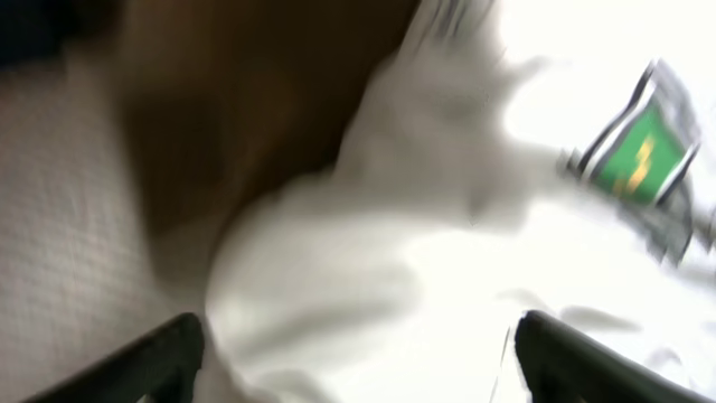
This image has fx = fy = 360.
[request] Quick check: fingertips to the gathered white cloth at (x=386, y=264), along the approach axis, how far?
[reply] It's 58 millimetres.
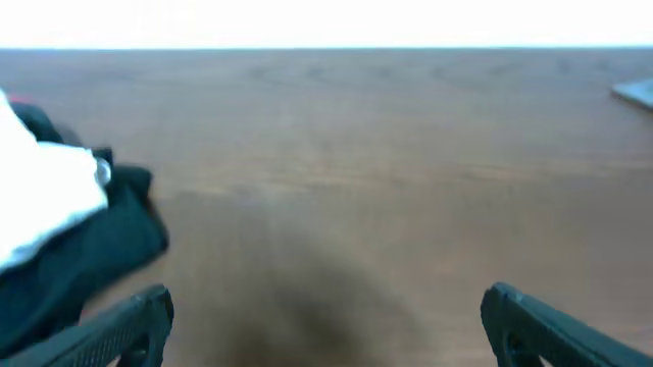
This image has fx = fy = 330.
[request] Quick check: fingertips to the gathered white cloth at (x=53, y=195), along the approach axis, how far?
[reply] It's 120 millimetres.
